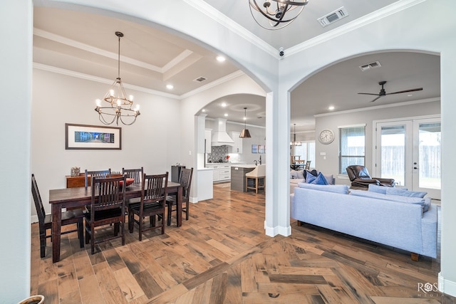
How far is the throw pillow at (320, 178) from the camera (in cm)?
402.0
